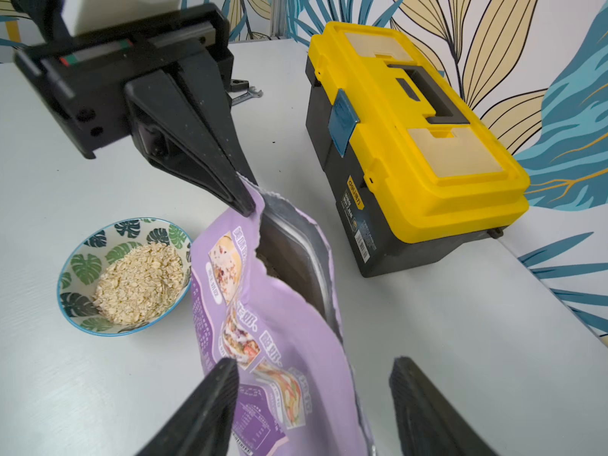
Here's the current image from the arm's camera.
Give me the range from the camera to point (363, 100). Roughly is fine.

Roughly 31 cm.

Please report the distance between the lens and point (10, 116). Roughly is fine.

Somewhere near 41 cm.

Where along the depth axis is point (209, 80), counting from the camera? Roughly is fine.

The depth is 14 cm.

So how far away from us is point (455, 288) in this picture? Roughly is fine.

39 cm.

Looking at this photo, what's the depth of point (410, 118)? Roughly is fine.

That's 29 cm.

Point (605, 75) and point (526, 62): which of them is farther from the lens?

Point (526, 62) sits farther back.

